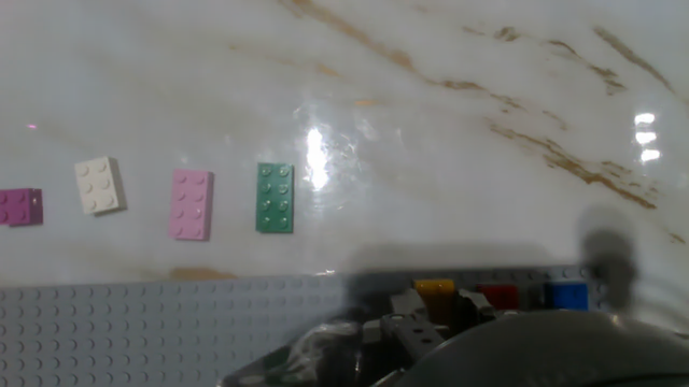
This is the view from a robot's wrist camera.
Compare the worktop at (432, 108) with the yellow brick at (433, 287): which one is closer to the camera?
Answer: the yellow brick
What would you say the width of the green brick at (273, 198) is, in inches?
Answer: 0.7 inches
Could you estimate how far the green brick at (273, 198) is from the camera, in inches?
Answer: 8.9 inches
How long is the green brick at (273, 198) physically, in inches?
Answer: 1.3 inches
